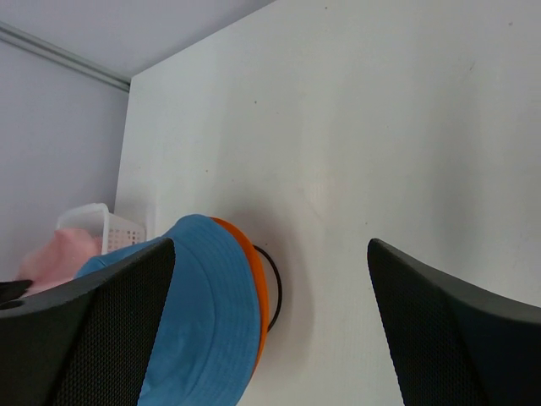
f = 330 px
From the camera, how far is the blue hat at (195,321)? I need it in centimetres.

It's 33.1 centimetres away.

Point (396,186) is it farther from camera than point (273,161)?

no

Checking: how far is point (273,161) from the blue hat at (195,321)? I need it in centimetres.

Close to 26.6 centimetres.

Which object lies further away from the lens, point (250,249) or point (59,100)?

point (59,100)

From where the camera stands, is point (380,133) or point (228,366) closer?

I'd say point (228,366).

